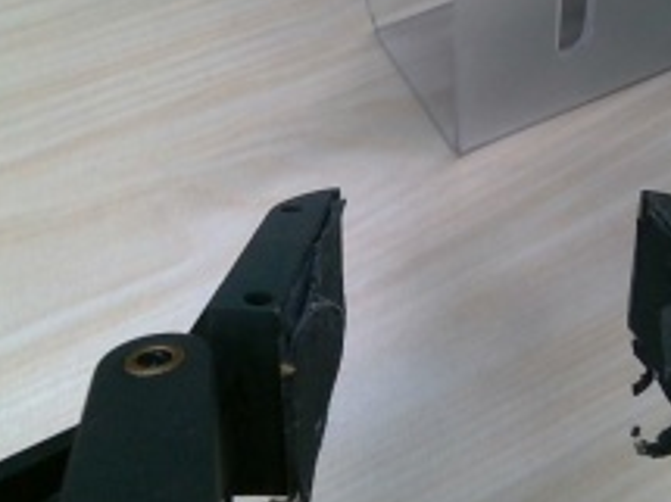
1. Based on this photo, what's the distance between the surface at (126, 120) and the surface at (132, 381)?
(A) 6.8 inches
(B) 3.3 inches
(A) 6.8 inches
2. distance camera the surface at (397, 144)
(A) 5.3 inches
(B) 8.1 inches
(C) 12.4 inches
(B) 8.1 inches
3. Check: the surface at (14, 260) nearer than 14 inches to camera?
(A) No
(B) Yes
(B) Yes
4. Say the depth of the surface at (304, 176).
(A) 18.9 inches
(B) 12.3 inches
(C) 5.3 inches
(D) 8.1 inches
(D) 8.1 inches
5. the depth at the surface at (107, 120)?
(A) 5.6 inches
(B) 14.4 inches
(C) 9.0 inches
(C) 9.0 inches
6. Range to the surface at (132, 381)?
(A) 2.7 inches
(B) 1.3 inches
(A) 2.7 inches
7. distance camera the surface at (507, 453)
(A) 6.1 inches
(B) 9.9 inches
(A) 6.1 inches
